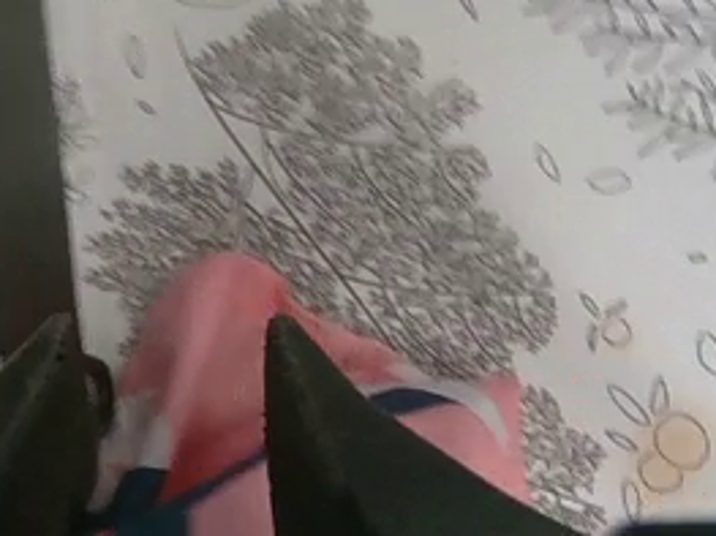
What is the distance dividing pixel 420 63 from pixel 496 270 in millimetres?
45

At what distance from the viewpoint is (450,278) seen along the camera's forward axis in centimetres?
22.4

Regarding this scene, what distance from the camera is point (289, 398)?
0.118 metres

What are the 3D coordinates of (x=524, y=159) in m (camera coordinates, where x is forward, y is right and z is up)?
(0.221, 0.032, 0.022)

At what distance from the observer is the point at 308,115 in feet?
0.728

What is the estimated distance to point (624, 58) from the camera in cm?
21.9

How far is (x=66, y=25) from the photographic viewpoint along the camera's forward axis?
22.2 centimetres

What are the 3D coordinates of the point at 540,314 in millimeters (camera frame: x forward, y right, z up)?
(223, 36, -9)

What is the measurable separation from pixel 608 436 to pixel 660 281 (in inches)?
1.27

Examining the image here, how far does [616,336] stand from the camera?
22.3 centimetres

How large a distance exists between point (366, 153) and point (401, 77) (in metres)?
0.017

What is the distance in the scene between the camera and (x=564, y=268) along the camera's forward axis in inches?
8.76

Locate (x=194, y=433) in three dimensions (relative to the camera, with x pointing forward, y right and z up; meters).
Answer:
(0.187, -0.029, -0.029)

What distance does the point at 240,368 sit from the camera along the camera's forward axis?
198 millimetres

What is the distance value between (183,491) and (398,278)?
6.9 centimetres

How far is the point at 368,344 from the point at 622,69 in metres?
0.074

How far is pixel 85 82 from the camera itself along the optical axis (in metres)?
0.223

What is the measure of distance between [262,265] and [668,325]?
80mm
